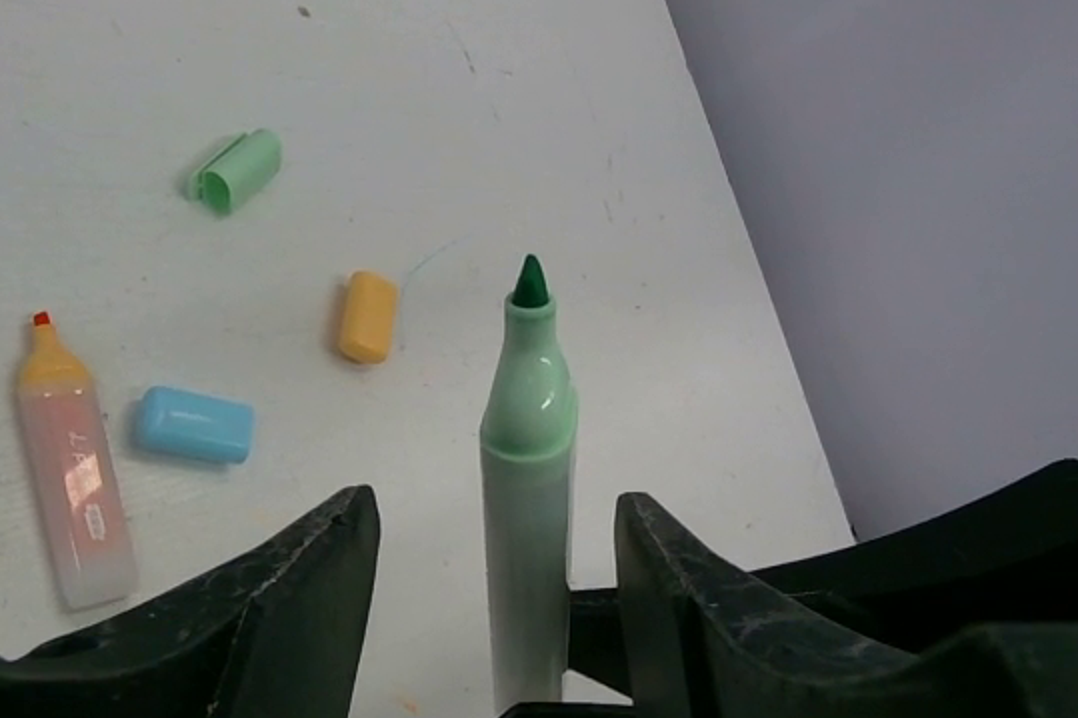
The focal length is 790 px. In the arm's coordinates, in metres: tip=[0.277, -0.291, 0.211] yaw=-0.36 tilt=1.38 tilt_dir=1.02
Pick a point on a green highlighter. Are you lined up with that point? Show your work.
Green highlighter: pixel (529, 421)
Going straight down, the gripper lands at: (136, 621)
Offset right in the image ≈ -0.021 m (measured in the arm's xy plane; from this camera angle, the point appears right of the landing spot)
Offset up in the image ≈ 0.002 m
Image right, in the arm's axes = (cos(yaw), sin(yaw)) = (cos(-0.36), sin(-0.36)) = (0.936, -0.352)
Image up, in the arm's axes = (-sin(yaw), cos(yaw)) = (0.352, 0.936)
Move = offset right × image right + offset up × image up = -0.021 × (0.936, -0.352) + 0.002 × (0.352, 0.936) = (-0.019, 0.009) m
Target = tip + move = (0.277, -0.291) + (-0.019, 0.009) = (0.258, -0.282) m
Length of the move = √((-0.019)² + 0.009²) = 0.021 m
Lined up (within 0.02 m)? 0.021 ≥ 0.02, so no
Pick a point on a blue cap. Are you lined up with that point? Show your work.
Blue cap: pixel (179, 423)
Going straight down, the gripper lands at: (136, 621)
Offset right in the image ≈ -0.005 m (measured in the arm's xy plane; from this camera angle, the point appears right of the landing spot)
Offset up in the image ≈ 0.068 m
Image right, in the arm's axes = (cos(yaw), sin(yaw)) = (cos(-0.36), sin(-0.36)) = (0.936, -0.352)
Image up, in the arm's axes = (-sin(yaw), cos(yaw)) = (0.352, 0.936)
Move = offset right × image right + offset up × image up = -0.005 × (0.936, -0.352) + 0.068 × (0.352, 0.936) = (0.019, 0.065) m
Target = tip + move = (0.277, -0.291) + (0.019, 0.065) = (0.296, -0.226) m
Length of the move = √(0.019² + 0.065²) = 0.068 m
Lined up (within 0.02 m)? 0.068 ≥ 0.02, so no
